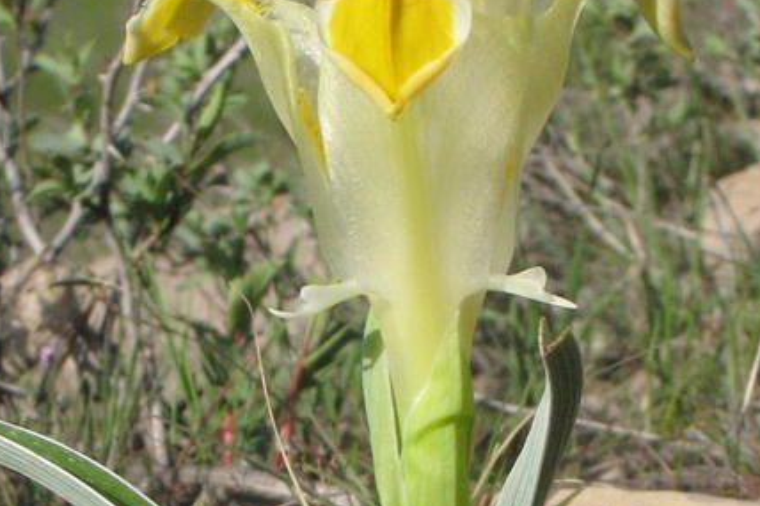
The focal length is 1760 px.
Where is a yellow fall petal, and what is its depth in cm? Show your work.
Position in the image: (393, 38)
Opposite edges: (325, 38), (464, 38)
Size in the image = 464 - 325 = 139 px
Physical size ≈ 1.5 cm
Distance = focal length * physical size / size in the image = 1760 * 1.5 / 139 = 19.0 cm
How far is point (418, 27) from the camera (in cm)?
19.4
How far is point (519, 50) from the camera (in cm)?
20.7
